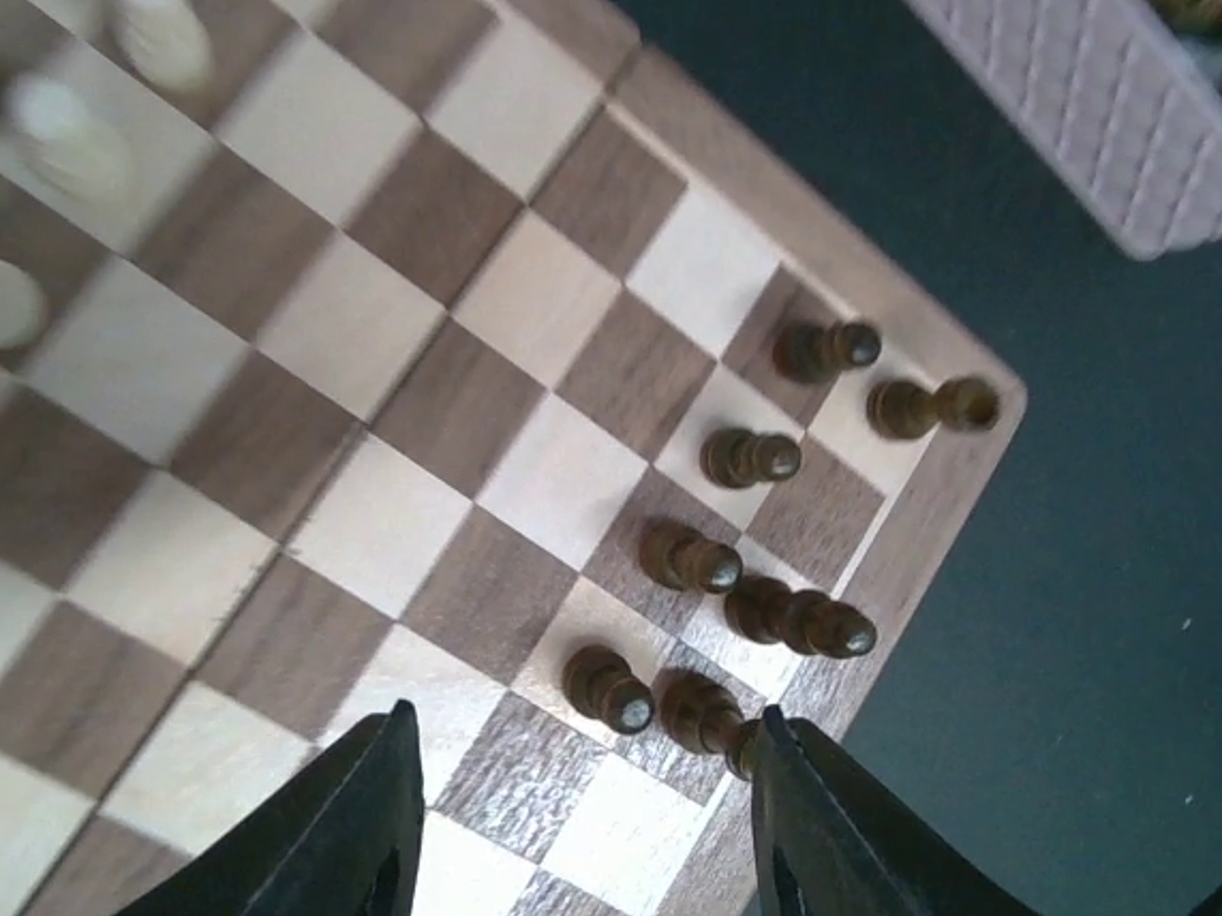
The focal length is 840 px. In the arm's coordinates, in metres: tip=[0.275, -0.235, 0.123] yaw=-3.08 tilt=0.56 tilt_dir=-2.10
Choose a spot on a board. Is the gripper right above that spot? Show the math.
Board: at (407, 330)
Where the gripper would land: (455, 622)
Offset right in the image ≈ -0.011 m
Offset up in the image ≈ 0.064 m
Image right, in the arm's axes = (cos(yaw), sin(yaw)) = (cos(-3.08), sin(-3.08)) = (-0.998, -0.062)
Image up, in the arm's axes = (-sin(yaw), cos(yaw)) = (0.062, -0.998)
Move = offset right × image right + offset up × image up = -0.011 × (-0.998, -0.062) + 0.064 × (0.062, -0.998) = (0.015, -0.063) m
New position = tip + move = (0.275, -0.235) + (0.015, -0.063) = (0.290, -0.298) m
Length of the move = √(0.015² + (-0.063)²) = 0.065 m
Lined up (within 0.02 m)? 0.065 ≥ 0.02, so no
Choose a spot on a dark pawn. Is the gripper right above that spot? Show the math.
Dark pawn: at (604, 690)
Where the gripper would land: (455, 622)
Offset right in the image ≈ 0.028 m
Offset up in the image ≈ -0.012 m
Image right, in the arm's axes = (cos(yaw), sin(yaw)) = (cos(-3.08), sin(-3.08)) = (-0.998, -0.062)
Image up, in the arm's axes = (-sin(yaw), cos(yaw)) = (0.062, -0.998)
Move = offset right × image right + offset up × image up = 0.028 × (-0.998, -0.062) + (-0.012) × (0.062, -0.998) = (-0.029, 0.010) m
New position = tip + move = (0.275, -0.235) + (-0.029, 0.010) = (0.246, -0.225) m
Length of the move = √((-0.029)² + 0.010²) = 0.031 m
Lined up (within 0.02 m)? 0.031 ≥ 0.02, so no
